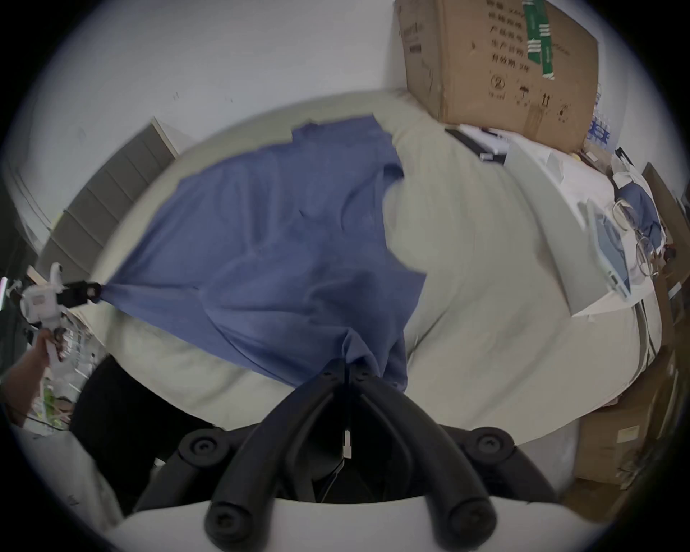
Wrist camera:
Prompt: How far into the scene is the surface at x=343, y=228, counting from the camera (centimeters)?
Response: 22.7 centimeters

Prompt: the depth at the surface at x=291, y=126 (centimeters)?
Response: 49.7 centimeters

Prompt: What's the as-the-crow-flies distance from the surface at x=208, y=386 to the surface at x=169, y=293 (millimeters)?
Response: 162 millimeters

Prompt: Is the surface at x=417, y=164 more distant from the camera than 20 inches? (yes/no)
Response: no

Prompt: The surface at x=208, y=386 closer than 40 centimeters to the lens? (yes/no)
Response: yes

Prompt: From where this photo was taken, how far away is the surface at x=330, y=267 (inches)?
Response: 7.9 inches

